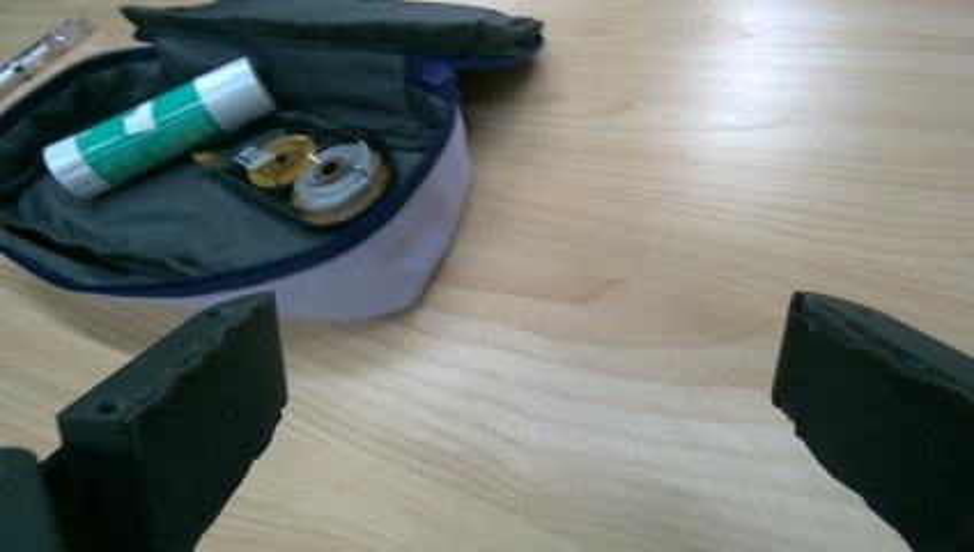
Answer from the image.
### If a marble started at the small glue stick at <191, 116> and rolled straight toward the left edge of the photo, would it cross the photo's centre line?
no

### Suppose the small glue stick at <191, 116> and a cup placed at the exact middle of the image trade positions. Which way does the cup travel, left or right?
left

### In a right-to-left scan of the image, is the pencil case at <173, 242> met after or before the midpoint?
after

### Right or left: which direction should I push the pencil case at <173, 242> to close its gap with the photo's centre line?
right

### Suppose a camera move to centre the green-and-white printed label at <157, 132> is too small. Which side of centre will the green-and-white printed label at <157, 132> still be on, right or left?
left

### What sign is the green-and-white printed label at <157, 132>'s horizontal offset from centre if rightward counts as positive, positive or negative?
negative

